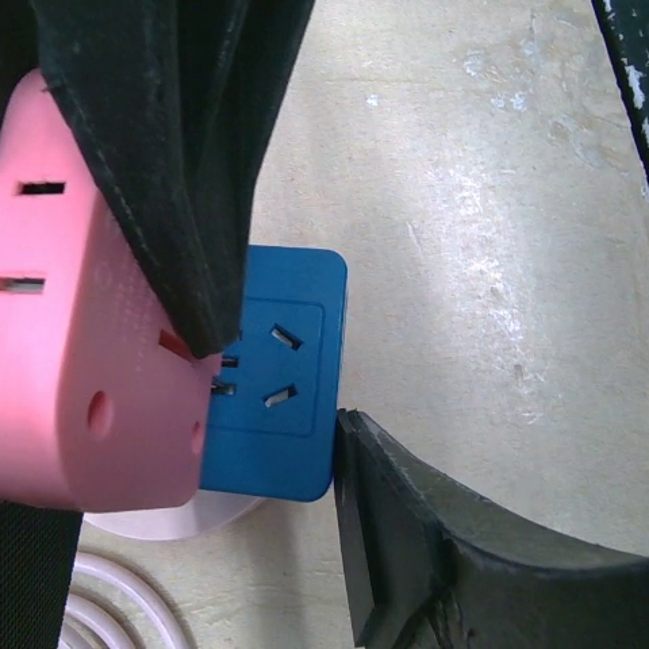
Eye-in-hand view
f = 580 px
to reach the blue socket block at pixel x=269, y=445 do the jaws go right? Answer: yes
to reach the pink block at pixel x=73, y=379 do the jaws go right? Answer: no
